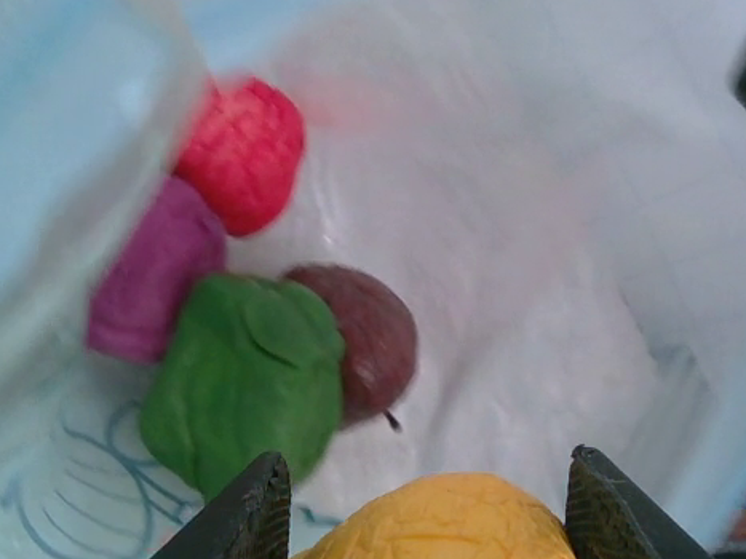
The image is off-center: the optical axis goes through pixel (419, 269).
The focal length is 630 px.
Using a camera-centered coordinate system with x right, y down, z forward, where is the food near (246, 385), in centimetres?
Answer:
(-5.7, 3.8, 20.6)
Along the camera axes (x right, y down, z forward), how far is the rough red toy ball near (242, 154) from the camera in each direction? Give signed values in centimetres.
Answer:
(-7.1, -4.6, 24.9)
